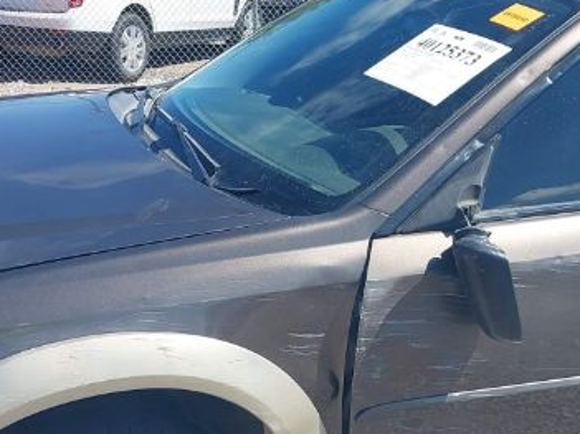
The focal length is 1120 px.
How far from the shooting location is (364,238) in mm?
2686

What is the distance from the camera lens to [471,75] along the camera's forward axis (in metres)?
2.95

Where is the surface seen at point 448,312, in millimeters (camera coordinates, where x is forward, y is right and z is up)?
(2707, 386, -233)

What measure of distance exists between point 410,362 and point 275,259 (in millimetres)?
426

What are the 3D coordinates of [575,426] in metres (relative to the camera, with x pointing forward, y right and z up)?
(2.95, 0.77, -0.56)

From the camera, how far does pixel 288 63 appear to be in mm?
3569

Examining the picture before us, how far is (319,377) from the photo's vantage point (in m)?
2.68

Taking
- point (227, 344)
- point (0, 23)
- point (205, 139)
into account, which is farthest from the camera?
point (0, 23)

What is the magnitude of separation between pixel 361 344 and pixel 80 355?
0.66m

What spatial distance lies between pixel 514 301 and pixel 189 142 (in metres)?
1.14

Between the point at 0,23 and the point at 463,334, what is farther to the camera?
the point at 0,23

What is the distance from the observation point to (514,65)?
9.50 feet

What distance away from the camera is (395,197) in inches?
108

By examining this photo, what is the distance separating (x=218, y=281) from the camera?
8.50ft

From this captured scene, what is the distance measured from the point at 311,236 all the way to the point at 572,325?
2.39ft

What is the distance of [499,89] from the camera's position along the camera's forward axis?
2851 mm

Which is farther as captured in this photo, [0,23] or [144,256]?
[0,23]

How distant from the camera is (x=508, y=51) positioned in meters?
2.96

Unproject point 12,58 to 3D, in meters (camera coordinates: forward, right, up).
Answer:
(11.81, -2.82, 1.60)

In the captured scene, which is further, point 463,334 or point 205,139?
point 205,139

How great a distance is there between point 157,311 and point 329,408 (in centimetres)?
50

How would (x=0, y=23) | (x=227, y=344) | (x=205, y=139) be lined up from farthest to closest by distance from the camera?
(x=0, y=23) > (x=205, y=139) > (x=227, y=344)

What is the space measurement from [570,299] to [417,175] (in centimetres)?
51
